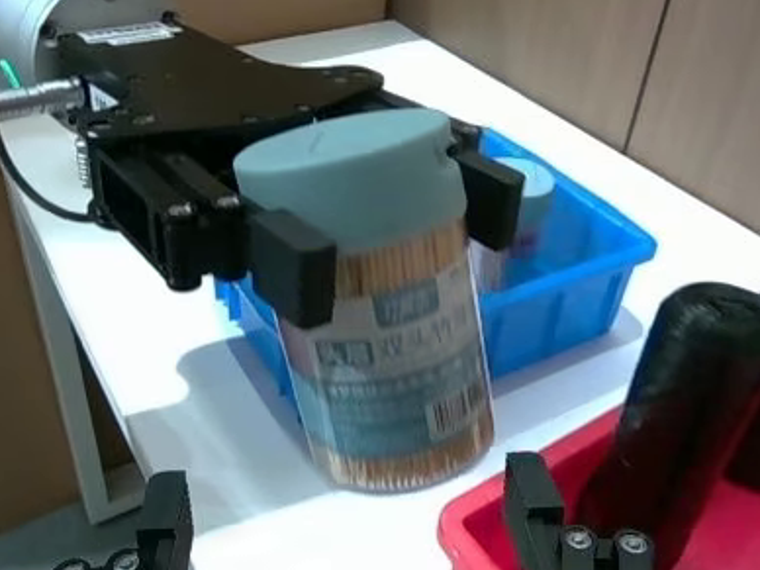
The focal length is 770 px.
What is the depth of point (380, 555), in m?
0.367
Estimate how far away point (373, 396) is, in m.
0.167
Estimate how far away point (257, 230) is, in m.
0.152
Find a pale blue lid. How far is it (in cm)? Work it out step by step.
Pixel: (375, 179)
Edge pixels: (260, 204), (453, 161)
Apparent size = √((453 − 260)² + (204 − 161)²) = 198 px
True size ≈ 4.2 cm
Depth = focal length × true size ÷ apparent size = 770 × 4.2 ÷ 198 = 16.3 cm
